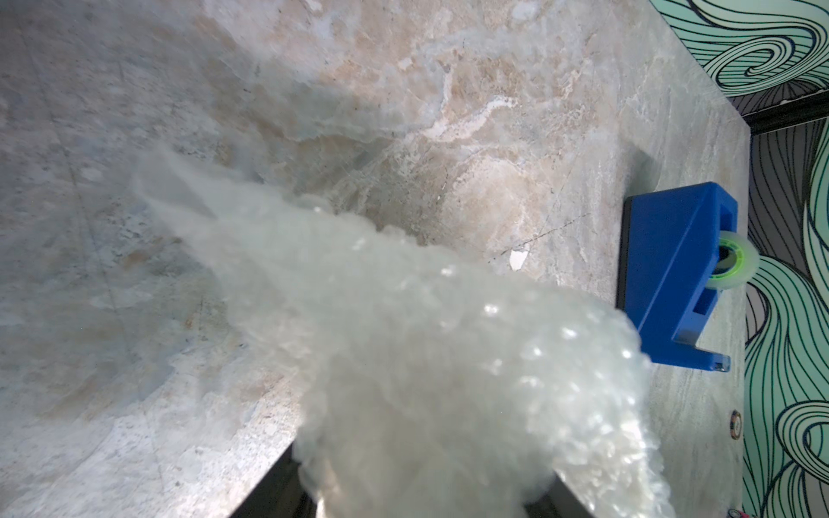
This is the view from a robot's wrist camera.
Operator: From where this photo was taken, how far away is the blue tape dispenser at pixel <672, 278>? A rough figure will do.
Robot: Roughly 256 millimetres.
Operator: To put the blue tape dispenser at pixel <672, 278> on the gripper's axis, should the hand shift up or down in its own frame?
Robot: Down.
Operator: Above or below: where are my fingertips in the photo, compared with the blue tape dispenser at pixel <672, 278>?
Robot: Below.
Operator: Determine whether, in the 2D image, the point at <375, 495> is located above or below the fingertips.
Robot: Below.
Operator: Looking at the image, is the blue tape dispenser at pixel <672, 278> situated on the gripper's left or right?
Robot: Right.
